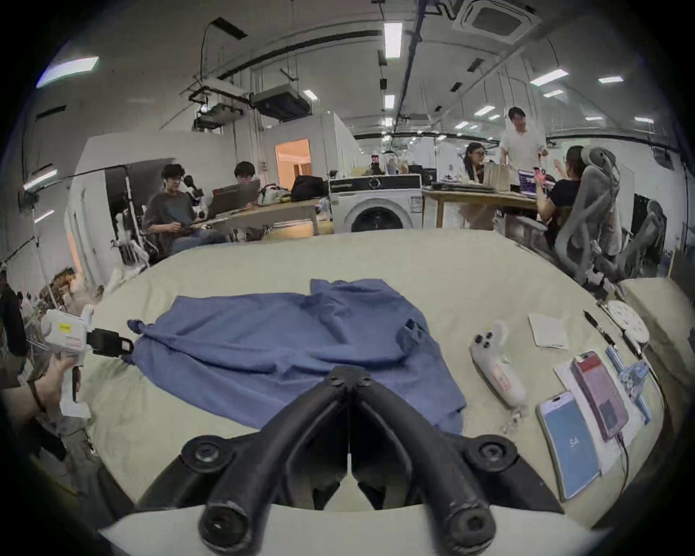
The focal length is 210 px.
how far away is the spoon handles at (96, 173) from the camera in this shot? I don't see the spoon handles anywhere in the frame.
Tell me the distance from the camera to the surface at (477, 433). Maybe 0.16 m.
